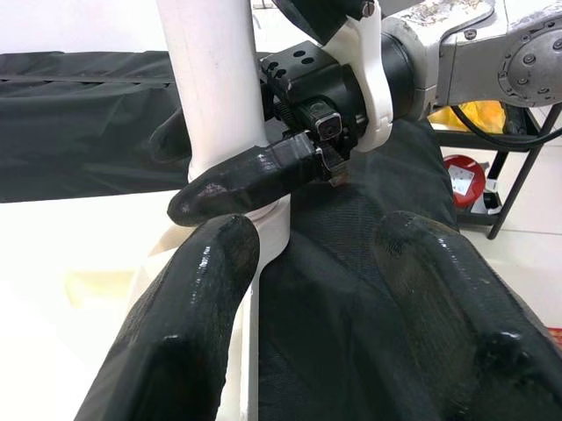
Q: checking depth order, the point at <457, 17> or the point at <392, 220> nearer the camera?
A: The point at <392, 220>
Q: checking depth order, the point at <204, 182> or the point at <304, 301> nearer the camera?
A: The point at <204, 182>
Q: checking depth order, the point at <443, 342> or the leg @ <212, 79> nearer the camera?
A: The point at <443, 342>
